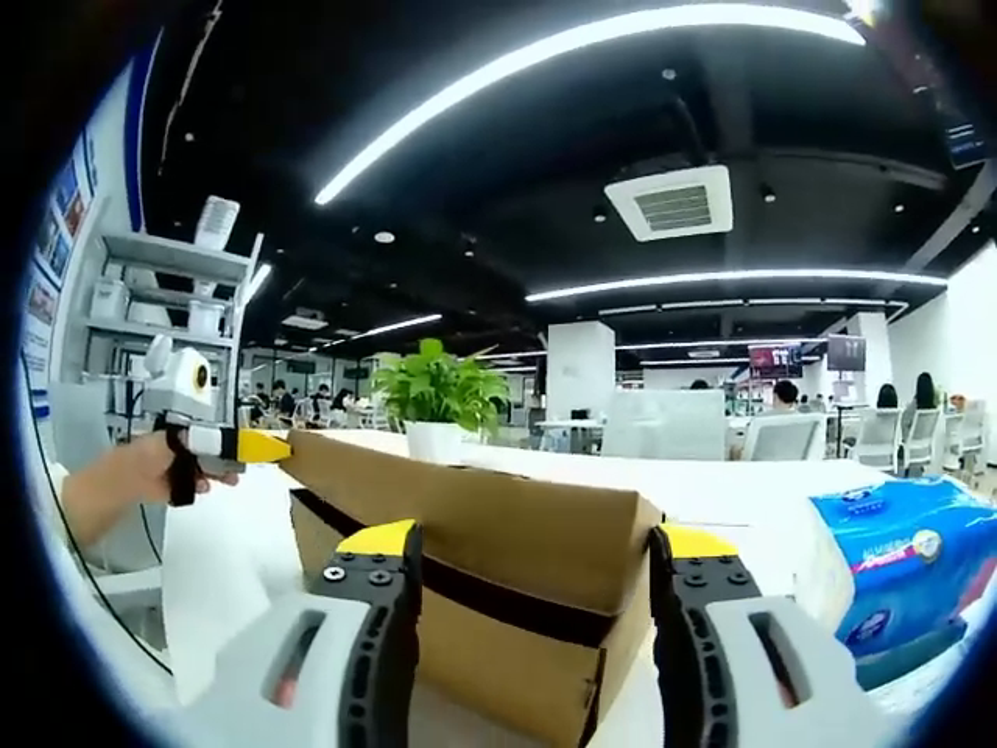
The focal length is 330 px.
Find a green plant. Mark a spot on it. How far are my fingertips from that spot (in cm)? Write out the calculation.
Where the fingertips would meet: pixel (551, 513), depth ~ 12.8 cm
Green plant: pixel (430, 385), depth ~ 74.4 cm
Forward = object depth - fingertip depth = 74.4 - 12.8 = 61.6 cm
Right of the fingertips ~ -23.0 cm
Down from the fingertips ~ -4.2 cm
Distance = sqrt(forward**2 + right**2 + down**2) = sqrt(61.6**2 + (-23.0)**2 + (-4.2)**2) = 65.9 cm
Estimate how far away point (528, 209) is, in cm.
269.7
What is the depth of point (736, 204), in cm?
213.2
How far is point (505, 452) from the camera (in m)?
1.216
